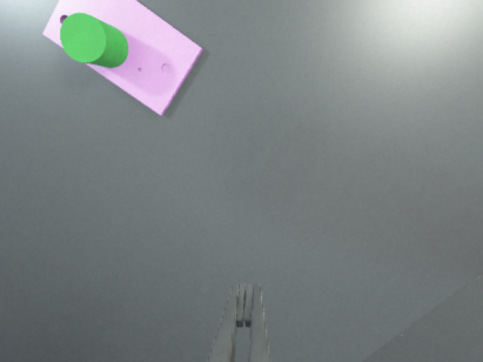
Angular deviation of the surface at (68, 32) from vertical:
90°
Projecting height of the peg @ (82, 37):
49 mm
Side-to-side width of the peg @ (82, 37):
43 mm
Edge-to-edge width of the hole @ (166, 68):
11 mm
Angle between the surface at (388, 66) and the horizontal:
0°
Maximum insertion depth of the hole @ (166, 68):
4 mm
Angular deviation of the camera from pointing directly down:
14°
